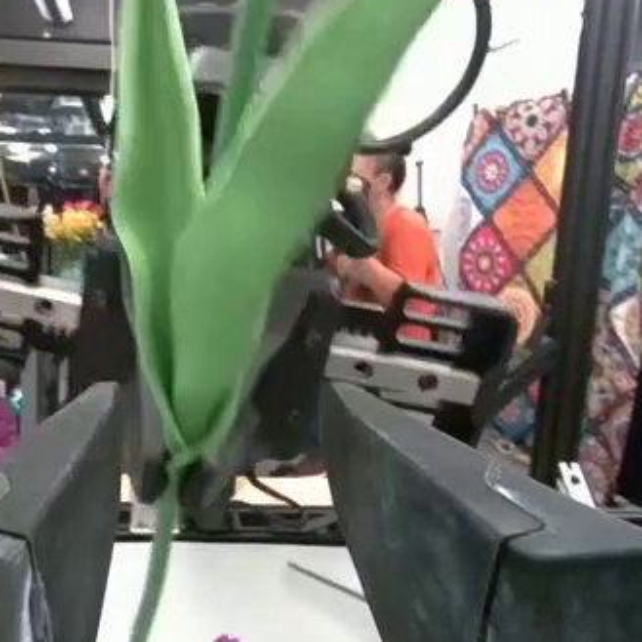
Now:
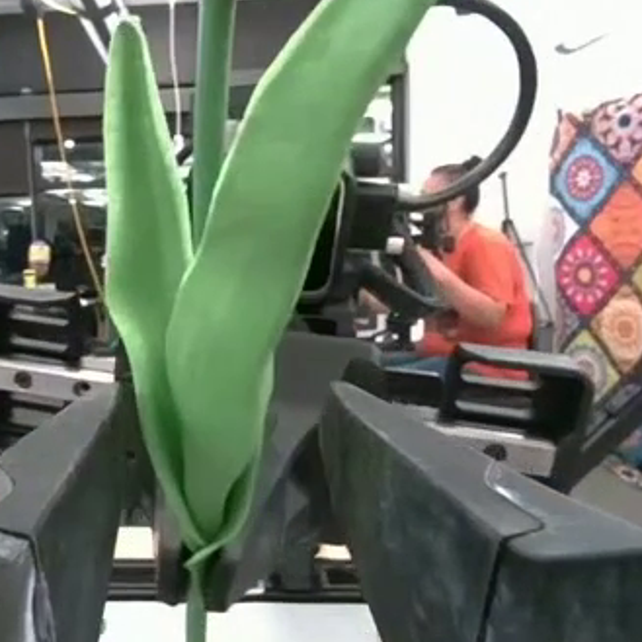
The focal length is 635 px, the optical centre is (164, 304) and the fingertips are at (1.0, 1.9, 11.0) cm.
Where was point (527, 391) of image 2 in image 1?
[459, 328]
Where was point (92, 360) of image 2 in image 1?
[51, 280]
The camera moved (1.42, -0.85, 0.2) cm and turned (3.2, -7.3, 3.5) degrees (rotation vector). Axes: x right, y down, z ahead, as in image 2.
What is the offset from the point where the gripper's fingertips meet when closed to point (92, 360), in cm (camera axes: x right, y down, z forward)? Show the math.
Same point in image 1: (51, 280)
Lens distortion: small
Without the rotation = (51, 280) rotated by (-3.2, 7.3, -3.5) degrees = (133, 320)
Shift in x = 133 − 92 = 41 px
Pixels from centre = 133 − 164 = -31 px
Depth = (focal length × move right − pixels from centre × move ahead) ÷ shift = (635 × 1.42 − (-31) × 0.2) ÷ 41 = (901.7 − (-6.2)) ÷ 41 = 907.9 ÷ 41 = 22.1 cm
Right of the camera = (x − centre x) × depth ÷ focal length = (92 − 164) × 22.1 ÷ 635 = -2.5 cm
Down from the camera = (y − centre y) × depth ÷ focal length = (360 − 304) × 22.1 ÷ 635 = 1.9 cm
From the fingertips = (right, down, depth) − fingertips = (-2.5, 1.9, 22.1) − (1.0, 1.9, 11.0) = (-3.5, 0.0, 11.1) cm
Between the fingers? no
